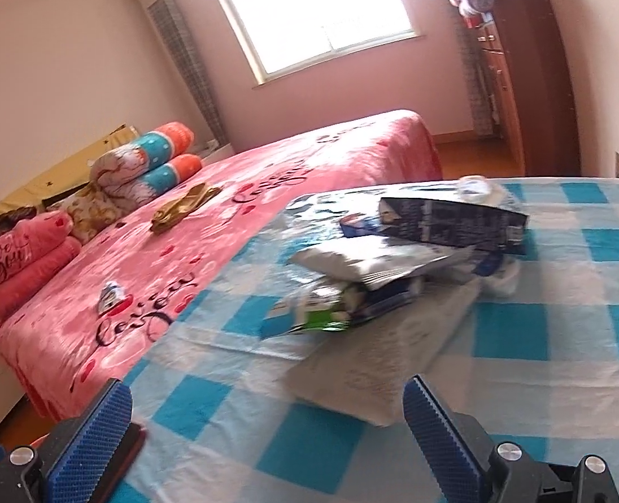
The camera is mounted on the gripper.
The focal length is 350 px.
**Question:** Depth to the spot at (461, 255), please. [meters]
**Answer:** 0.24 meters

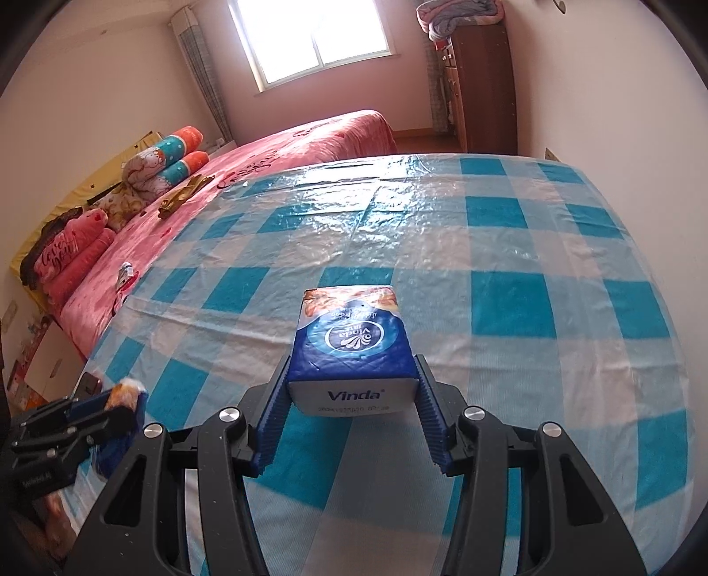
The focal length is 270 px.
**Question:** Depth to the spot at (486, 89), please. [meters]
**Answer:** 1.00 meters

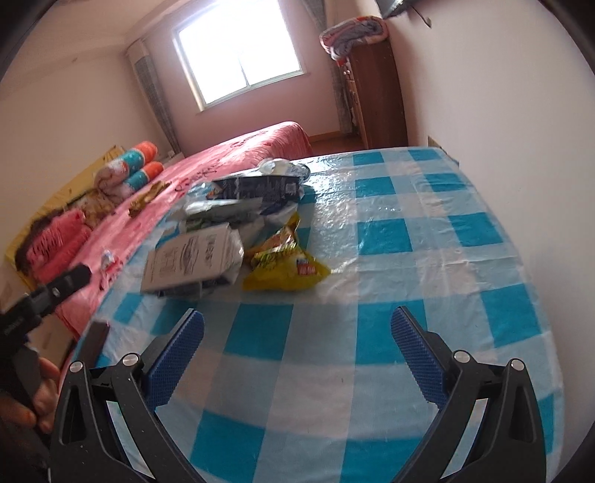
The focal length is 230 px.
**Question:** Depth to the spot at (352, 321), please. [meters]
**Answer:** 0.17 meters

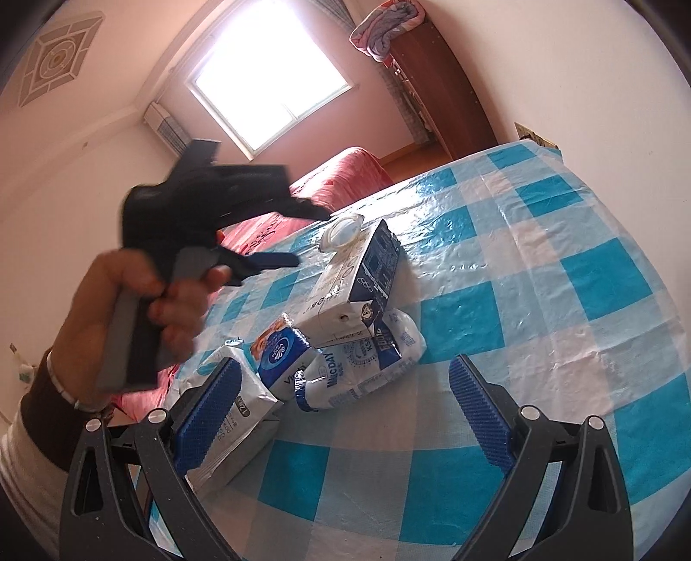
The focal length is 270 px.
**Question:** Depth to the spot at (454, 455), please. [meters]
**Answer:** 0.11 meters

